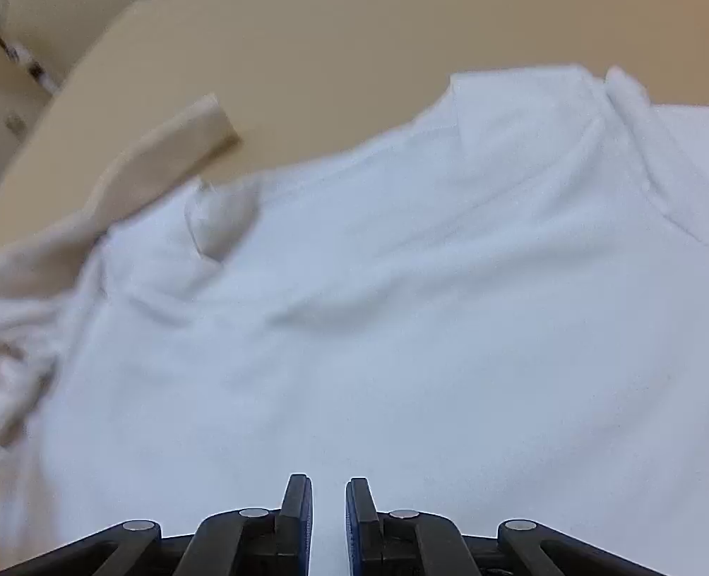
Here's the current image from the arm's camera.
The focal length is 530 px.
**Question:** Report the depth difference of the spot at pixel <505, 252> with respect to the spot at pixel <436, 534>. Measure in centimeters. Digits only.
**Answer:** 16.6

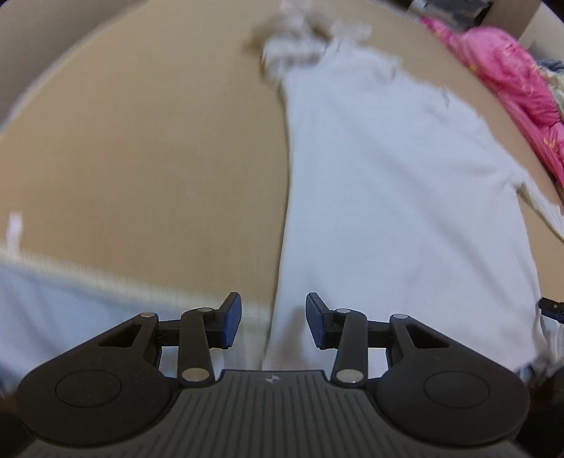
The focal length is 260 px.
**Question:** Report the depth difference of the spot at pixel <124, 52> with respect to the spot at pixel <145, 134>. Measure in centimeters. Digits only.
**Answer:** 5.6

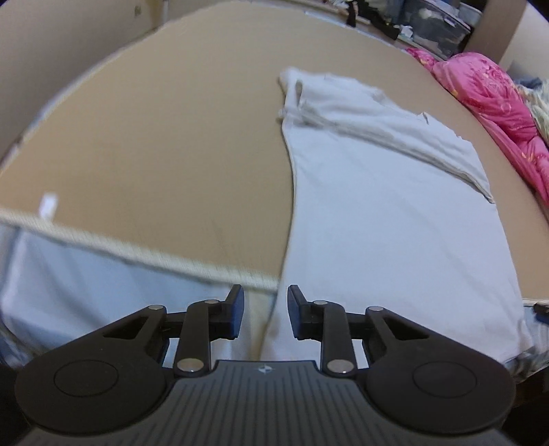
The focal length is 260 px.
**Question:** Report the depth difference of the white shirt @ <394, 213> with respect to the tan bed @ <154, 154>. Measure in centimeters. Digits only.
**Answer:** 4.3

